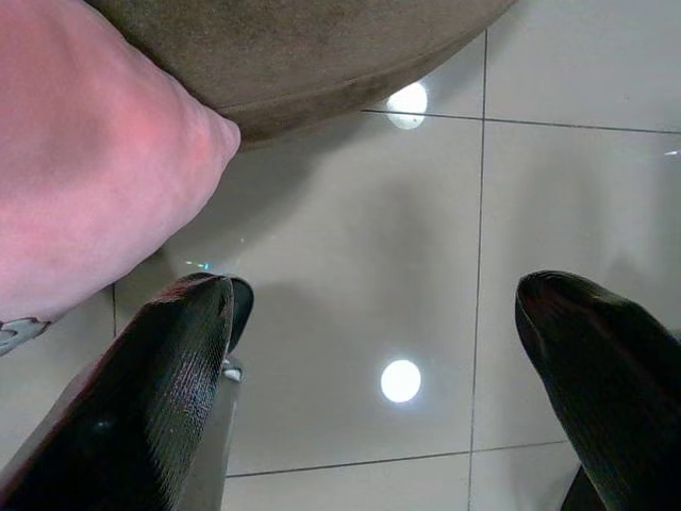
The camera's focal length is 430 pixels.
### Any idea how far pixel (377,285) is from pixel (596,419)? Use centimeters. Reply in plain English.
Approximately 60.3 centimeters.

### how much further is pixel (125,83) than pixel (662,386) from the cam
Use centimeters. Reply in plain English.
I'd say 15.1 centimeters.

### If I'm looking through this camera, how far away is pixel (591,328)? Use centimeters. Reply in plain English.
The camera is 7.3 centimeters from pixel (591,328).

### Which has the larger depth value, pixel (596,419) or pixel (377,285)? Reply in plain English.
I think pixel (377,285).

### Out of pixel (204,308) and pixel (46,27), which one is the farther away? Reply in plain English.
Pixel (46,27) is deeper.

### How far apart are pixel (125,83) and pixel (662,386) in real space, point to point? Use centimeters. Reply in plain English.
They're about 23.8 centimeters apart.

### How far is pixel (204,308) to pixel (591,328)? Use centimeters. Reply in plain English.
Roughly 7.0 centimeters in a straight line.

